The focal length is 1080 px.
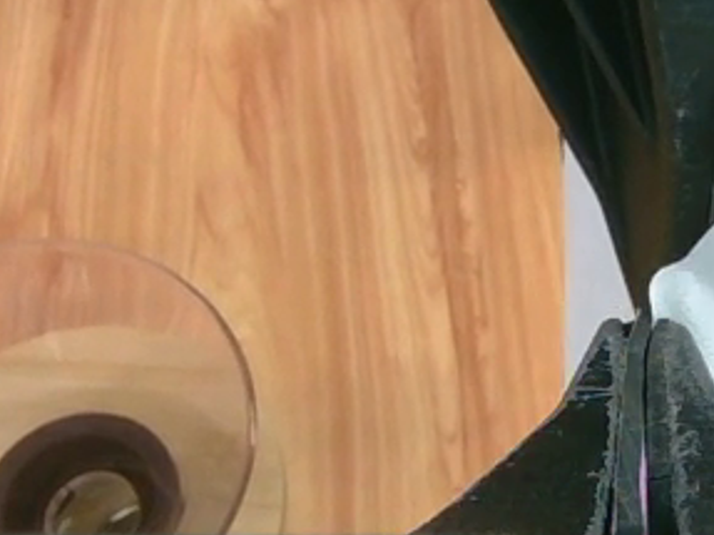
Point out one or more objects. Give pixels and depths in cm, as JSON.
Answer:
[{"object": "dripper", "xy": [8, 434], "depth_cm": 38.3}]

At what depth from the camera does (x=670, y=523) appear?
7.9 centimetres

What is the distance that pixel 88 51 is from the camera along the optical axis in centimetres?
61.9

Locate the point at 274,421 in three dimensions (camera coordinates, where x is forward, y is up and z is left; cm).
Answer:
(52.8, -7.1, 3.4)

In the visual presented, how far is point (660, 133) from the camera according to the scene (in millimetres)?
156

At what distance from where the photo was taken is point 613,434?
0.100 meters

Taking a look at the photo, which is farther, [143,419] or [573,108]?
[143,419]

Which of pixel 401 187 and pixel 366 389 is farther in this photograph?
pixel 401 187

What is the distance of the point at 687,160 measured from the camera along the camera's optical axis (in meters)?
0.153

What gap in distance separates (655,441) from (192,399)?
299 mm

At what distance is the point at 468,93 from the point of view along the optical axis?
602 millimetres

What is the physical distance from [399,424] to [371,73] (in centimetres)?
20.0

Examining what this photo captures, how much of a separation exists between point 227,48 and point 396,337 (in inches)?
7.55

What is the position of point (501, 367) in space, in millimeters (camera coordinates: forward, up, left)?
(533, -49, -71)

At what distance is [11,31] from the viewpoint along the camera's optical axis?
2.048 feet

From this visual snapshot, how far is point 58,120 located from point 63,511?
270 millimetres

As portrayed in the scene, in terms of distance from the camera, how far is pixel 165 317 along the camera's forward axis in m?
0.355

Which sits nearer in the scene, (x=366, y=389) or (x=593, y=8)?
(x=593, y=8)
